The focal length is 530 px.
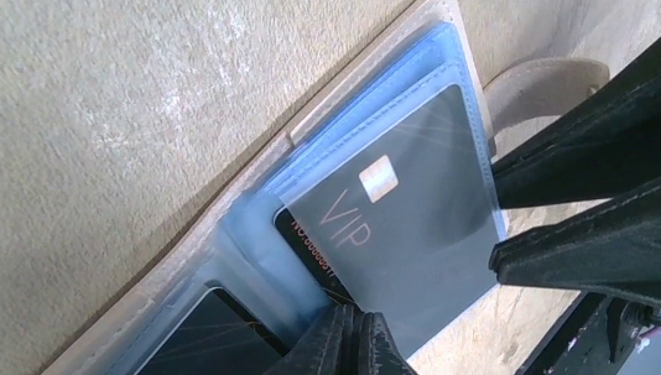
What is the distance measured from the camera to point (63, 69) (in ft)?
0.29

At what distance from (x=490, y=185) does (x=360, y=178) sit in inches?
1.90

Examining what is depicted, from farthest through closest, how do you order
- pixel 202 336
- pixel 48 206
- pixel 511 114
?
1. pixel 511 114
2. pixel 202 336
3. pixel 48 206

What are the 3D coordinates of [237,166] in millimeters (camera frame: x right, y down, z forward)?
(-19, -4, 116)

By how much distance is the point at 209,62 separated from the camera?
10.4 cm

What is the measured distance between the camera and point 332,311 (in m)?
0.14

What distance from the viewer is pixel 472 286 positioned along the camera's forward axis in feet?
0.57

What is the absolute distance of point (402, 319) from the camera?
0.528 feet

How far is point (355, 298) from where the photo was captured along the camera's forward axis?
0.14m

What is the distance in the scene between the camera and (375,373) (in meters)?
0.09

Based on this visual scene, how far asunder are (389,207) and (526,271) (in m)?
0.04

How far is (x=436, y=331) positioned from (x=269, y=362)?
70mm

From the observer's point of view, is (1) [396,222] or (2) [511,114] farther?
(2) [511,114]

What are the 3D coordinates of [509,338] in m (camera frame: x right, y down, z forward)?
(0.088, 0.074, 0.249)

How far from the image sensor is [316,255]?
0.13 meters

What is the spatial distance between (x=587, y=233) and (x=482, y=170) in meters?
0.04

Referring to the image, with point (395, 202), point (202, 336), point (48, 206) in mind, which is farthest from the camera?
point (395, 202)

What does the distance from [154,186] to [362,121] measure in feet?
0.16

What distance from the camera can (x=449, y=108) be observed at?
0.14 m

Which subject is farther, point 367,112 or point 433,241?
point 433,241

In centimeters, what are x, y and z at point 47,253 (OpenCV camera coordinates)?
(-4.9, 1.2, 9.6)

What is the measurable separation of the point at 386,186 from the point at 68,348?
3.02 inches

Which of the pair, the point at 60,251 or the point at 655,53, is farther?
the point at 655,53
